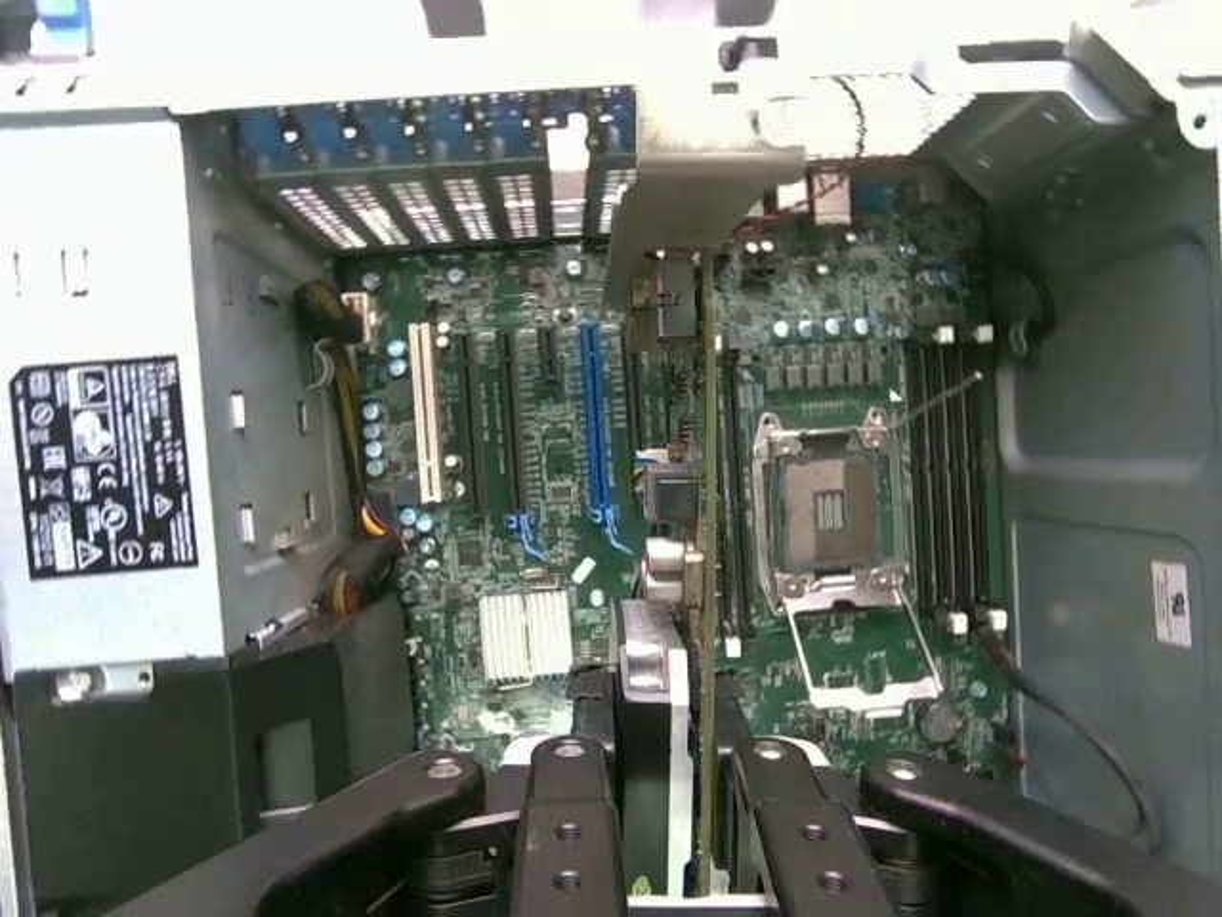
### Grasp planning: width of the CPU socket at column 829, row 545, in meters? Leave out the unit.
0.066

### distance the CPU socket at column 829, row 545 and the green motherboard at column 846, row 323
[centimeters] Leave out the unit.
11.3

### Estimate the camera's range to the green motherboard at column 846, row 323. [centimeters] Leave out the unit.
38.0

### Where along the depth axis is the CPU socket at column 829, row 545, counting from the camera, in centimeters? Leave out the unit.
38.0

